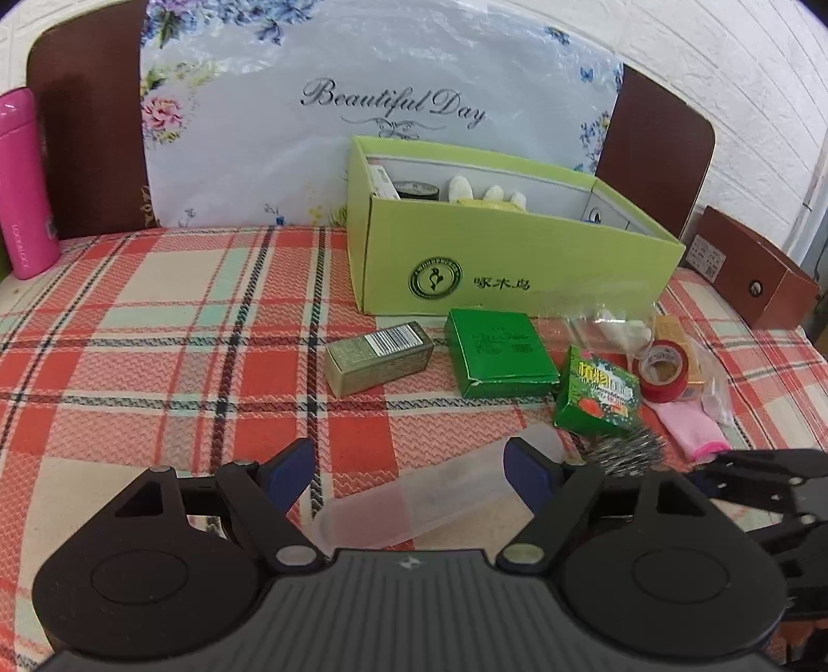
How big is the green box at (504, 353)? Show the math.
Physical size ≈ 6.4 cm
Edges: (449, 353), (547, 353)
Size in pixels = 547 − 449 = 98 px
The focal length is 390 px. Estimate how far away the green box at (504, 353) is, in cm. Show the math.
Depth = focal length × physical size ÷ size in pixels = 390 × 6.4 ÷ 98 = 25.5 cm
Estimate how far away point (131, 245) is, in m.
0.288
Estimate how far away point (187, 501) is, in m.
0.080
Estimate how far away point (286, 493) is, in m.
0.107
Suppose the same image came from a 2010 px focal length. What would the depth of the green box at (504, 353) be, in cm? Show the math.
Depth = focal length × physical size ÷ size in pixels = 2010 × 6.4 ÷ 98 = 131.3 cm
